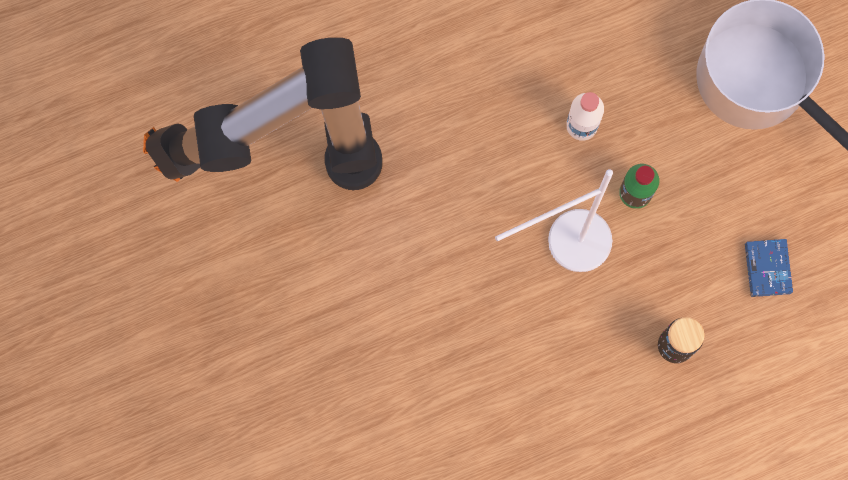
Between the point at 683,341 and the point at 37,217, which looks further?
the point at 37,217

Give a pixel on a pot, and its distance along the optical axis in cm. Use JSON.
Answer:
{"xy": [763, 67], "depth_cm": 286.7}

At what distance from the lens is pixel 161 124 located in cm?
285.4

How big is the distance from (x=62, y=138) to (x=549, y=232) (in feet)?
2.82

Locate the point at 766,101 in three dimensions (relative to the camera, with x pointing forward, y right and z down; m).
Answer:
(2.854, 0.596, -0.241)

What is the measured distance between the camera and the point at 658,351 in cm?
276.8

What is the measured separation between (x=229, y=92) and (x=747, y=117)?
35.21 inches

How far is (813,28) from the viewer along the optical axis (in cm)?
276.6

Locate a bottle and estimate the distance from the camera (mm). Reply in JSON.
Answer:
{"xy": [639, 186], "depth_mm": 2718}

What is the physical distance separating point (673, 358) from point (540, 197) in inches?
14.19

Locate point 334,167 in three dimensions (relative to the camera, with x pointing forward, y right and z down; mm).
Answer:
(2687, -147, -119)

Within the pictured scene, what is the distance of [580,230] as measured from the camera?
2798mm

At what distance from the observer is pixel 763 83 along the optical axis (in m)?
2.86

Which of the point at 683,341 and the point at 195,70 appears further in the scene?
the point at 195,70

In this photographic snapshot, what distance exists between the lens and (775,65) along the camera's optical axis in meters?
2.87

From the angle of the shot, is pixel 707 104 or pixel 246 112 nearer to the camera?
pixel 246 112

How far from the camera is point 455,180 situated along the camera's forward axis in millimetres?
2831

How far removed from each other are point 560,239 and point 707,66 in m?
0.38

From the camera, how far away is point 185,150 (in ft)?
8.11
